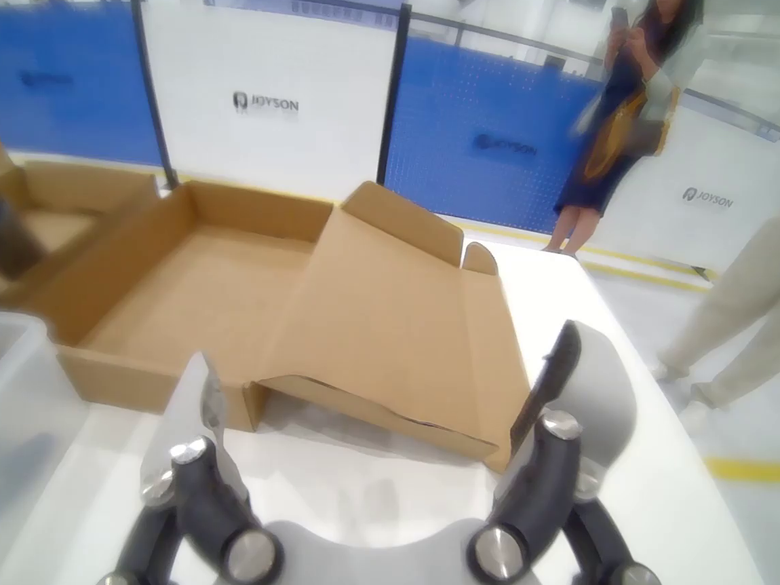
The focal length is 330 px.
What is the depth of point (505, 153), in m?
2.04
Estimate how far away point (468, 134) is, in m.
1.98
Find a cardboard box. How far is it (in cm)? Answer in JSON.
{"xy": [357, 309], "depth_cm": 33.3}
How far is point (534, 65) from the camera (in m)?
1.70
